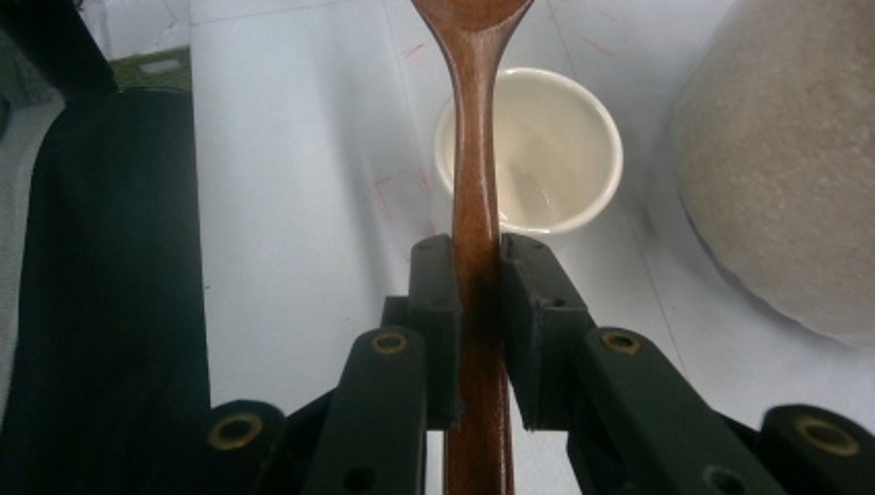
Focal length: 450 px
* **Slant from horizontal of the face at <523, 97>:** 85°
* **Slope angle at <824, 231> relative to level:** 90°
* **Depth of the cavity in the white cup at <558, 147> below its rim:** 6.3cm
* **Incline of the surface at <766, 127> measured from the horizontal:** 89°
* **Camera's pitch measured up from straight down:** 17°
